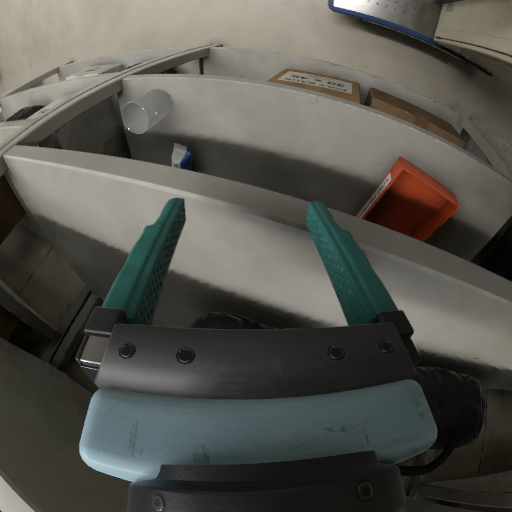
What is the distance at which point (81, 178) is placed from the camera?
240 mm

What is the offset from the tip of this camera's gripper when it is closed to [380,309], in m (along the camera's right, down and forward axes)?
(0.052, 0.050, -0.081)

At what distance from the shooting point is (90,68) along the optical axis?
0.839 meters

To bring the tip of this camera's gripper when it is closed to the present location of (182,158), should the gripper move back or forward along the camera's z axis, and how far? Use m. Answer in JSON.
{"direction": "forward", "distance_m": 0.407}

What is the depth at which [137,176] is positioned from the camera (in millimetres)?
221

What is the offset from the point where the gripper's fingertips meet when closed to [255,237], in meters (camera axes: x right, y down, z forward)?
(0.006, 0.014, 0.057)

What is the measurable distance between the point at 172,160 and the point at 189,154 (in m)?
0.045

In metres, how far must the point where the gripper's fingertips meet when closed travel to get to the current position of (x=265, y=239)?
0.058

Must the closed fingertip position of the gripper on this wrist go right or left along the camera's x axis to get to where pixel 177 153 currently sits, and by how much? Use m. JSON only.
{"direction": "left", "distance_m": 0.187}

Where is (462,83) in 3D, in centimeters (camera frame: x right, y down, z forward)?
(79.0, -66.0, 58.7)

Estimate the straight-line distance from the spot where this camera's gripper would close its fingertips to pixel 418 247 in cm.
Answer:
15.2

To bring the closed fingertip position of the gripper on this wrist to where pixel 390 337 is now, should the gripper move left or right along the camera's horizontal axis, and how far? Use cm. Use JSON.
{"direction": "right", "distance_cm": 4.4}

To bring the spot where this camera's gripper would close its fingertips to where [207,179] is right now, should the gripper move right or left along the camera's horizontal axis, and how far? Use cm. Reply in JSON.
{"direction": "left", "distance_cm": 3.8}

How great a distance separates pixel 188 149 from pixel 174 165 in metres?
0.053

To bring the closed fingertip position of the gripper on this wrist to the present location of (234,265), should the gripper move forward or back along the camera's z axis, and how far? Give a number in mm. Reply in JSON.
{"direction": "forward", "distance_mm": 103}

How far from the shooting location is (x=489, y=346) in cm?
22.5

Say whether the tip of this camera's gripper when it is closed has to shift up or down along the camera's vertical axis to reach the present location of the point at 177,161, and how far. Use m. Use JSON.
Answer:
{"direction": "up", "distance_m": 0.199}

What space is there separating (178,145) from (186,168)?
62mm

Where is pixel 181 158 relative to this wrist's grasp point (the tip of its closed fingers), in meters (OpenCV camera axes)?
(-0.175, -0.206, 0.406)

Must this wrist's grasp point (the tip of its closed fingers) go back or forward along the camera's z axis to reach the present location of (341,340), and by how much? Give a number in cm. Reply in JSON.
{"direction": "back", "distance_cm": 10.3}
